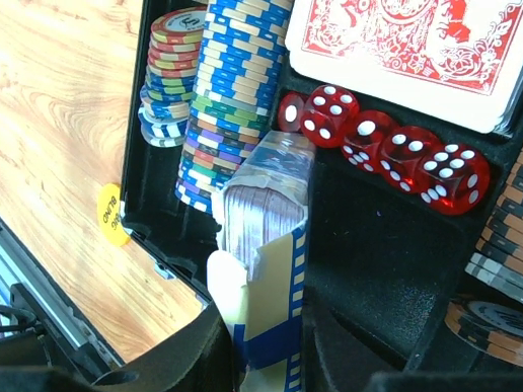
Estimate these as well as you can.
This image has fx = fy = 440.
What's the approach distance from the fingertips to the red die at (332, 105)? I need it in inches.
Roughly 2.7 inches.
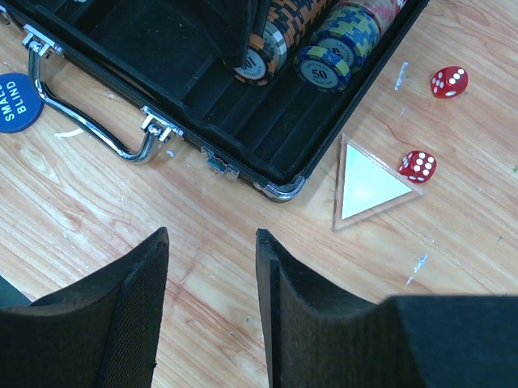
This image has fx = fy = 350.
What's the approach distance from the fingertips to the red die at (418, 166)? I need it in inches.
Roughly 3.3 inches.
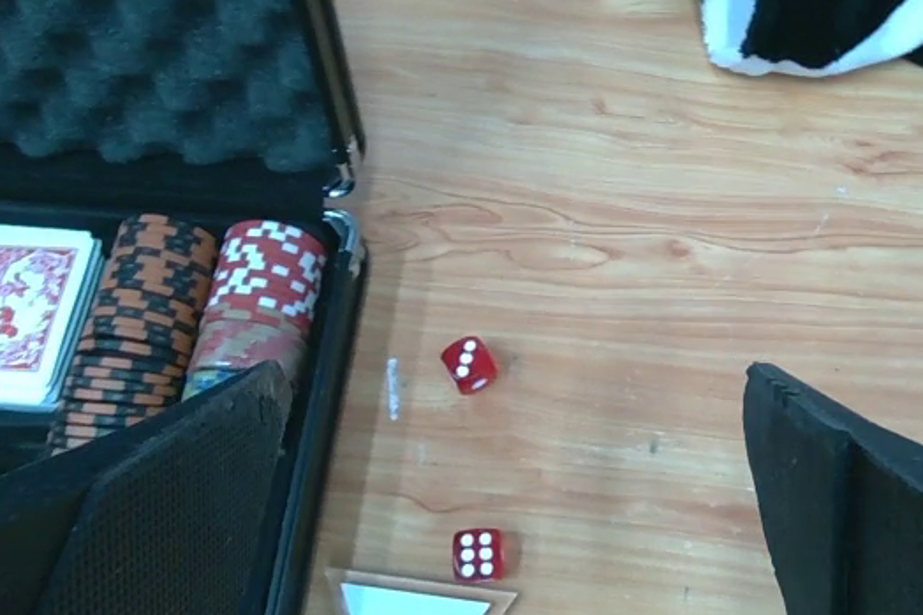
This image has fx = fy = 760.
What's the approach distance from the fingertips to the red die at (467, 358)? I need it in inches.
Roughly 3.5 inches.
